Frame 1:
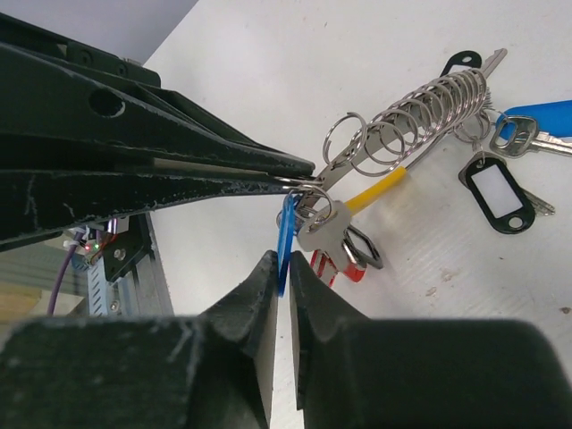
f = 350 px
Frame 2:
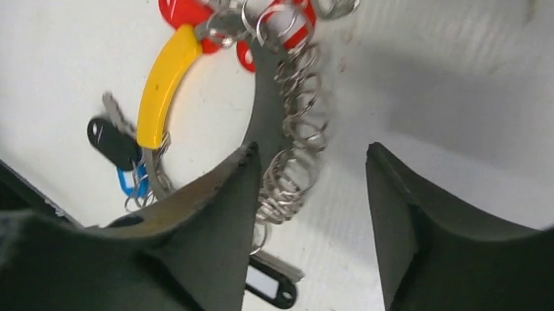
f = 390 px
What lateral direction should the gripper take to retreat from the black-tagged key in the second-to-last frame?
Left.
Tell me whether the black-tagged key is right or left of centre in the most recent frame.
Left.
